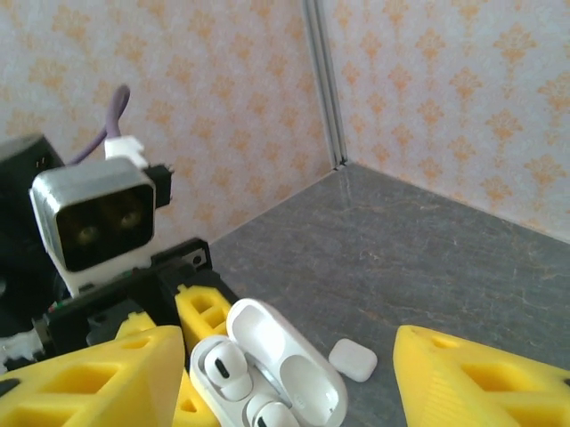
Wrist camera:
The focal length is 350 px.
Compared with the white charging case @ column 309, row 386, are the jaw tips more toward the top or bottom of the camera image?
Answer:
The jaw tips are closer to the top edge than the white charging case @ column 309, row 386.
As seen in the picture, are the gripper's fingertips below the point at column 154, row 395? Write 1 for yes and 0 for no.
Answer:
0.
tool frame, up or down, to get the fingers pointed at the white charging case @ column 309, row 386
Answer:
Move down.
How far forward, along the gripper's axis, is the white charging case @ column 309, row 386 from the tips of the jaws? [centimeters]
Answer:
Close to 2.1 centimeters.
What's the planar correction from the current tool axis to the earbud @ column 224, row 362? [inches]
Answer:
It's 1.0 inches left and 1.4 inches down in the gripper's frame.
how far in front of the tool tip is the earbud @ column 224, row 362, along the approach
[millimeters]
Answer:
Something like 24 millimeters.
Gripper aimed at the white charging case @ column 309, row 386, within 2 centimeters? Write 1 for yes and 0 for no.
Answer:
0
